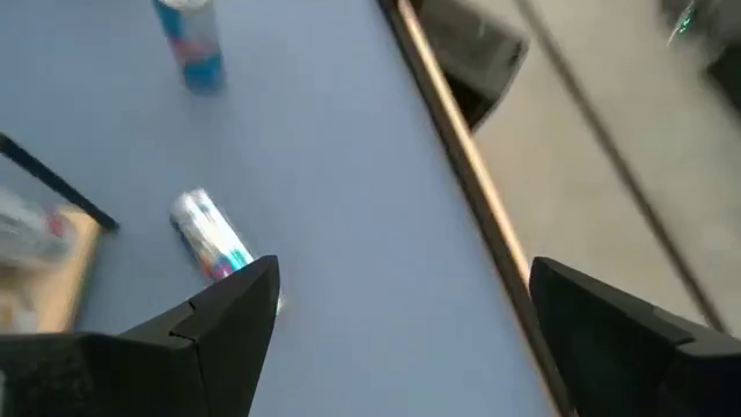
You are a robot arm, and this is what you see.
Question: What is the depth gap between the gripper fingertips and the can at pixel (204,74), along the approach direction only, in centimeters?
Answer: Around 35.4 centimeters

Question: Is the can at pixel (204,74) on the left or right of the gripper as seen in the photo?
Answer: Left

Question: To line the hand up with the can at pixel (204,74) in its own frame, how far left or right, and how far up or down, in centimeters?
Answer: 21.0 centimeters left, 5.1 centimeters up

